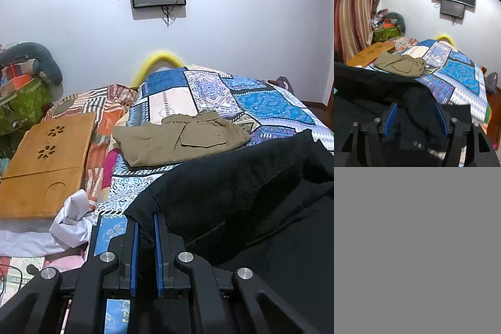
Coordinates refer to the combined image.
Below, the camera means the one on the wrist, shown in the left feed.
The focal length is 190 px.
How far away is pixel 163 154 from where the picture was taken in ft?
1.50

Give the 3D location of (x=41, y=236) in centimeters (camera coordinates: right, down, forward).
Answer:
(-33.6, 18.9, 41.4)

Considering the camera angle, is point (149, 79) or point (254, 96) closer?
point (254, 96)

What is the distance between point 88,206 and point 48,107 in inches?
35.19

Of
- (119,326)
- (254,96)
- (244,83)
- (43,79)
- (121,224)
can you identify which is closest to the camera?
(119,326)

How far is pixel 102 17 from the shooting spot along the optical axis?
109.8 centimetres

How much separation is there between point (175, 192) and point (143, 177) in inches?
11.83

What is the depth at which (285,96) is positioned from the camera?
2.168 feet

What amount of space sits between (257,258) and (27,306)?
7.67 inches

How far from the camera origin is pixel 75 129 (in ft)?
2.21

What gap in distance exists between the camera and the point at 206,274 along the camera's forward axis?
6.5 cm

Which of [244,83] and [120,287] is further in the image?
[244,83]

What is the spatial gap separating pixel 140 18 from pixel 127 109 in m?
0.89

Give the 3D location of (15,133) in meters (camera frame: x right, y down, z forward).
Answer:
(-1.238, -0.294, 1.210)

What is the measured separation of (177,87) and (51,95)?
4.425ft

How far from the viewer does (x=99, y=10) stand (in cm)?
104.9

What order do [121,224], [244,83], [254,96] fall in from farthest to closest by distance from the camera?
[244,83] → [254,96] → [121,224]

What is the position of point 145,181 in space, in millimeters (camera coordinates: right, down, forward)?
(-47, 32, 424)

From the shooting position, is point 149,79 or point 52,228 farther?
point 149,79

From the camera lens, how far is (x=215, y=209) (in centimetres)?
15.5

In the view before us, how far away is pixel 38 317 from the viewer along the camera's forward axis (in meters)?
0.04

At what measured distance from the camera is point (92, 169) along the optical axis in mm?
571

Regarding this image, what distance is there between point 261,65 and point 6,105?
7.314 feet
